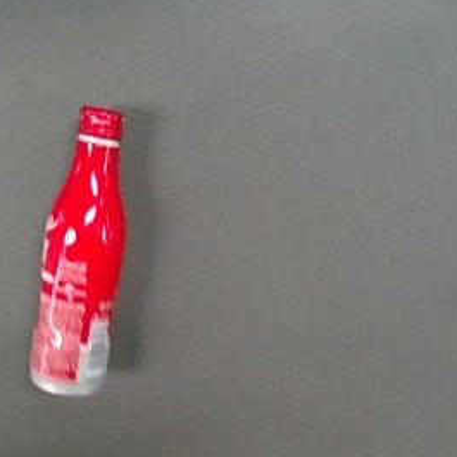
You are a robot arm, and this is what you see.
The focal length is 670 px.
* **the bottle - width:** 5.0 cm.
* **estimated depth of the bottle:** 41.4 cm.
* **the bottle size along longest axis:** 18.4 cm.
